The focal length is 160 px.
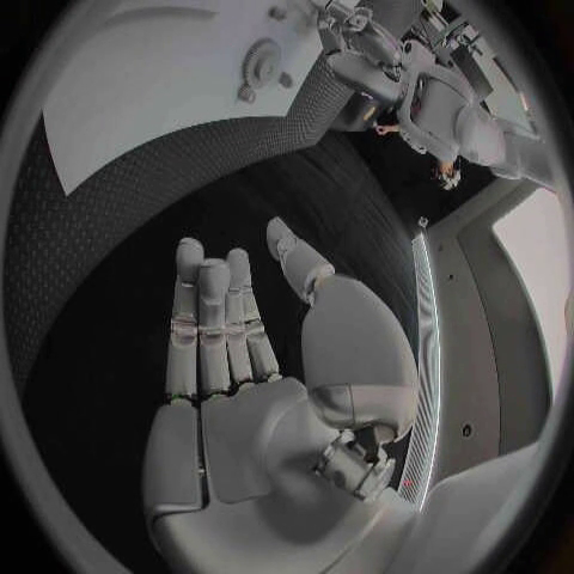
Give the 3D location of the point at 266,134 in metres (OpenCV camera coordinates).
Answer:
(-0.037, -0.279, 0.306)

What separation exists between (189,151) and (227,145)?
84mm

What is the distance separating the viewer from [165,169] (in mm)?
167

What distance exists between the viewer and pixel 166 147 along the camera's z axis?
14.4 cm

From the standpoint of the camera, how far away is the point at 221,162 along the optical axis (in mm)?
266

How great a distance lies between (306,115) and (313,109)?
31 mm

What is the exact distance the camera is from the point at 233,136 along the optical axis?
9.30 inches

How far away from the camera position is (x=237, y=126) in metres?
0.22

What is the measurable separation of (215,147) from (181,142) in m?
0.07

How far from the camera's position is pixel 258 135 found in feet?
0.96

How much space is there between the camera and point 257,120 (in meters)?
0.24

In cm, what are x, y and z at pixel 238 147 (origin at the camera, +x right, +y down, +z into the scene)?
(-8.7, -22.4, 27.2)

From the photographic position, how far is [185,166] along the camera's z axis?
7.80 inches

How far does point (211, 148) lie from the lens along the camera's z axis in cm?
21.5

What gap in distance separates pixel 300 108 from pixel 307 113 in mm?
63

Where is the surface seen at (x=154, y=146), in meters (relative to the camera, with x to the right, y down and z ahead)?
(-0.152, -0.134, 0.128)
